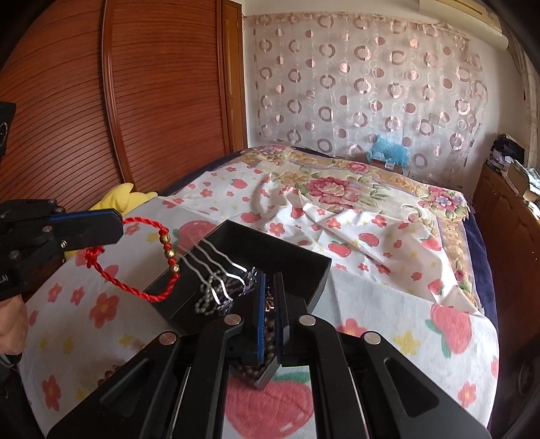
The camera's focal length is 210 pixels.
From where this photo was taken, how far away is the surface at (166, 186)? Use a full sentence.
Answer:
The surface at (166, 186) appears at a camera distance of 95.6 centimetres.
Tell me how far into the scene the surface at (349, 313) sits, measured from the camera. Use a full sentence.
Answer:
The depth at the surface at (349, 313) is 19.5 centimetres.
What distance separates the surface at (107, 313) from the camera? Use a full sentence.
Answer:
The estimated depth of the surface at (107, 313) from the camera is 19.1 centimetres.
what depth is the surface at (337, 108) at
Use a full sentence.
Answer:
In this image, the depth of the surface at (337, 108) is roughly 157.7 centimetres.
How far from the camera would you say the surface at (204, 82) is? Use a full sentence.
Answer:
The surface at (204, 82) appears at a camera distance of 90.5 centimetres.
